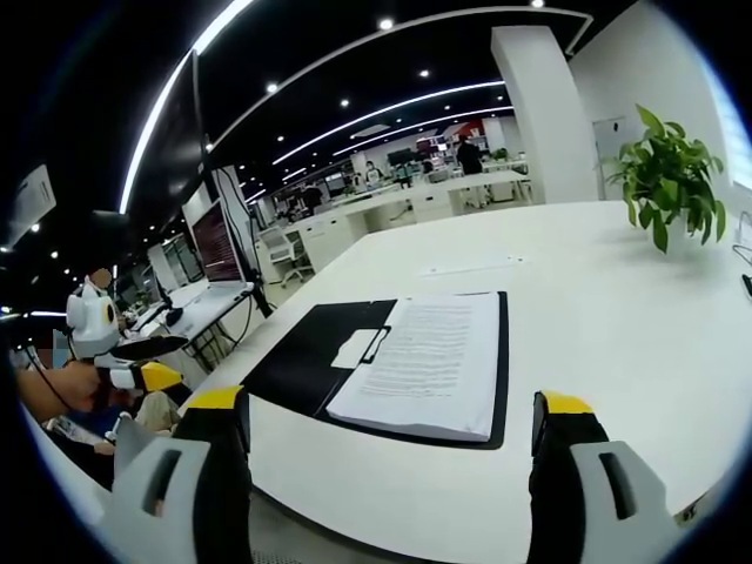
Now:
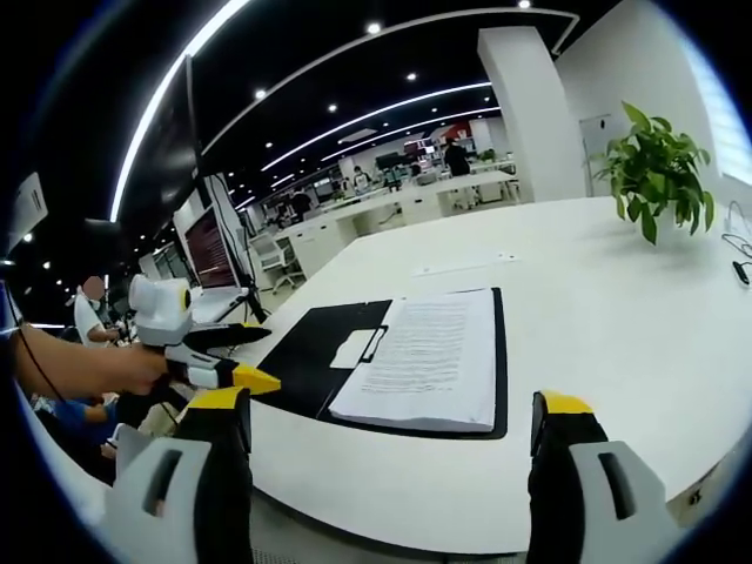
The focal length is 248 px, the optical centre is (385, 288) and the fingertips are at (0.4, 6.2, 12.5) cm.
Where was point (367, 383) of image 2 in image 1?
[366, 385]
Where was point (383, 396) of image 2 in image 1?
[382, 399]
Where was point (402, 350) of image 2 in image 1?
[404, 353]
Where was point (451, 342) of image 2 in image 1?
[453, 347]
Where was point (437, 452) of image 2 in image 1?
[434, 459]
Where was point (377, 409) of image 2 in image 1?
[375, 412]
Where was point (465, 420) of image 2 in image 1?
[461, 429]
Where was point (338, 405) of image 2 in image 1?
[337, 406]
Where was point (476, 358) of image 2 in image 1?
[478, 364]
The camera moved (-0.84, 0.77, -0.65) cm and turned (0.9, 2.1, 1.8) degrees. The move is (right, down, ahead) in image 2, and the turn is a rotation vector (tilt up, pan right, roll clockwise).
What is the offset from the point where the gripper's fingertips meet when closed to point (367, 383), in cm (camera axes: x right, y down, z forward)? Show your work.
In image 1: (366, 385)
Lens distortion: small
With the camera's turn undone = (366, 385) rotated by (-0.9, -2.1, -1.8) degrees = (360, 391)
Shift in y = 391 - 383 = 8 px, too small to triangulate
Estimated depth: about 33.8 cm
Right of the camera: about -2.7 cm
Down from the camera: about 13.7 cm
From the fingertips = (right, down, depth) - fingertips = (-2.7, 13.7, 33.8) - (0.4, 6.2, 12.5) = (-3.1, 7.5, 21.3) cm
Would closing now pinch that exact spot? no
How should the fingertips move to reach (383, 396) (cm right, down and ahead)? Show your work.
In image 1: (382, 399)
Lens distortion: small
With the camera's turn undone = (382, 399) rotated by (-0.9, -2.1, -1.8) degrees = (376, 404)
Shift in y = 404 - 396 = 8 px, too small to triangulate
Estimated depth: about 30.7 cm
Right of the camera: about -0.3 cm
Down from the camera: about 14.3 cm
From the fingertips = (right, down, depth) - fingertips = (-0.3, 14.3, 30.7) - (0.4, 6.2, 12.5) = (-0.7, 8.1, 18.2) cm
Would closing now pinch that exact spot? no
